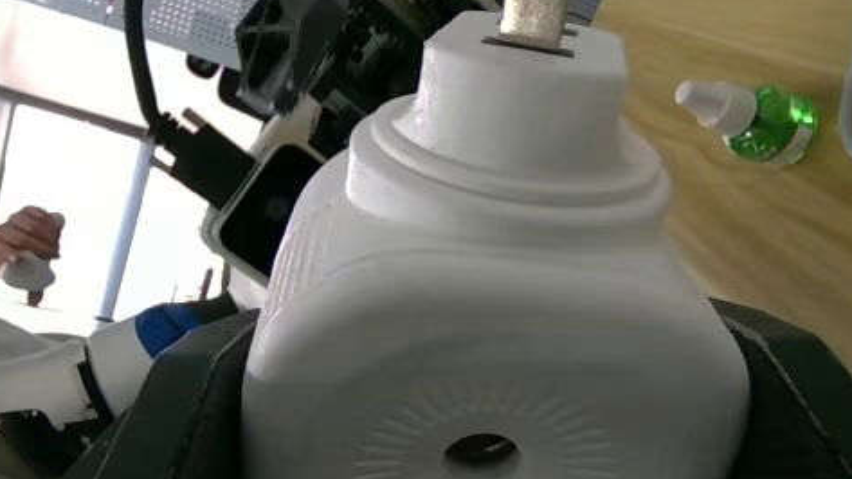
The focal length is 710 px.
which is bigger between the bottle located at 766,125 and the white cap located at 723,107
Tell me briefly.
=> The bottle, at its longest.
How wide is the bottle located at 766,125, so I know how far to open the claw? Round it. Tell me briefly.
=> 4 cm, roughly.
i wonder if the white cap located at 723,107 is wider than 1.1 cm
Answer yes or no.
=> Yes
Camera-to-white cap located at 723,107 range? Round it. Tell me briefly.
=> Roughly 39 cm.
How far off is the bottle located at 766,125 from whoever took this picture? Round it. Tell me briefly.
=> Looks like 39 cm.
